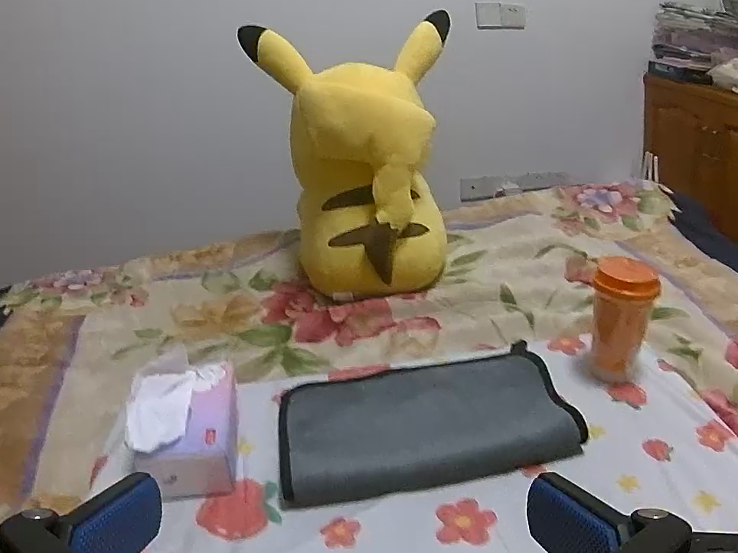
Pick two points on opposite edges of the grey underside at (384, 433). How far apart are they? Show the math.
Physical size ≈ 28.6 cm
Edges: (286, 450), (559, 405)
Apparent size = √((559 - 286)² + (450 - 405)²) = 277 px
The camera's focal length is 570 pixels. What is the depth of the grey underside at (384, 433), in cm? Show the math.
Distance from the camera = focal length × physical size / apparent size = 570 × 28.6 / 277 = 58.9 cm
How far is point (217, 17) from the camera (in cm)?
149.6
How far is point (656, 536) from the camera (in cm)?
8.5
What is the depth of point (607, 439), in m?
0.545
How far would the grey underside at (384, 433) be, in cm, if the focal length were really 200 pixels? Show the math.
Distance from the camera = focal length × physical size / apparent size = 200 × 28.6 / 277 = 20.6 cm
